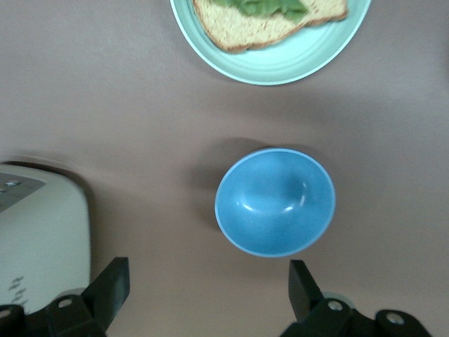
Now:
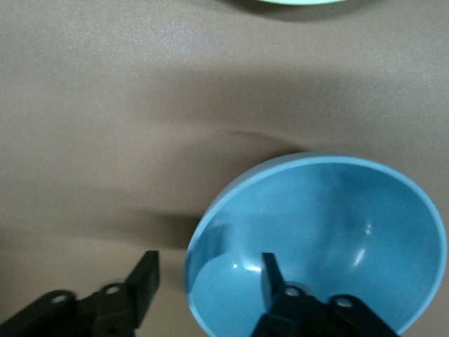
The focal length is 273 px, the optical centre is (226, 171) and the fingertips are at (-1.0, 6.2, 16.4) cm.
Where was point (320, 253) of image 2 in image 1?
[283, 197]
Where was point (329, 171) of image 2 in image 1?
[283, 156]
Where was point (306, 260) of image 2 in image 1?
[276, 200]
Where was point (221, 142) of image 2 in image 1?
[232, 141]
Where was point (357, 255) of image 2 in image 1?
[301, 199]
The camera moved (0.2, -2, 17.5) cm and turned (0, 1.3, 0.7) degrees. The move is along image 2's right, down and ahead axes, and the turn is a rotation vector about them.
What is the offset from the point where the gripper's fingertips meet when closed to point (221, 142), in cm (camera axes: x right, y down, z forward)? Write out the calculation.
Match in image 1: (232, 141)
Lens distortion: small
Without the rotation = (232, 141) rotated by (0, -1.3, -0.7) degrees = (225, 141)
Shift in x = 225 - 221 = 4 px, too small to triangulate
Depth by eye ≈ 16.9 cm
Right of the camera = (x - centre x) · depth / focal length = (221 - 226) · 16.9 / 273 = -0.3 cm
Down from the camera = (y - centre y) · depth / focal length = (142 - 171) · 16.9 / 273 = -1.8 cm
Offset = (right, down, depth) - fingertips = (-0.3, -1.8, 16.9) - (-1.0, 6.2, 16.4) = (0.7, -8.0, 0.5) cm
Would closing now pinch that exact spot? no
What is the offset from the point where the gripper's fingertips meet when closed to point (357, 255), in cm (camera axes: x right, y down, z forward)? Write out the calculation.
Match in image 1: (301, 199)
Lens distortion: small
Without the rotation = (301, 199) rotated by (0, -1.3, -0.7) degrees = (295, 198)
Shift in x = 295 - 357 = -62 px
Pixels from centre = 295 - 226 = 69 px
Depth = (focal length · move right - pixels from centre · move ahead) / shift = (273 · 0.2 - 69 · 17.5) / (-62) = (54.6 - 1207.5) / (-62) = -1152.9 / (-62) = 18.6 cm
Right of the camera = (x - centre x) · depth / focal length = (357 - 226) · 18.6 / 273 = 8.9 cm
Down from the camera = (y - centre y) · depth / focal length = (255 - 171) · 18.6 / 273 = 5.7 cm
Offset = (right, down, depth) - fingertips = (8.9, 5.7, 18.6) - (-1.0, 6.2, 16.4) = (9.9, -0.5, 2.2) cm
Would closing now pinch that exact spot? no
